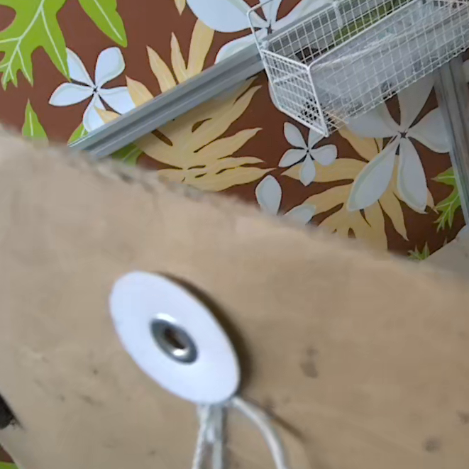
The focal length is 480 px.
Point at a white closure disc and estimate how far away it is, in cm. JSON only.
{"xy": [174, 340], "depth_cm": 7.6}
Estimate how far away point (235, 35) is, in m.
0.652
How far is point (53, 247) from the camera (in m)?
0.076
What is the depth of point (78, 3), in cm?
56.9
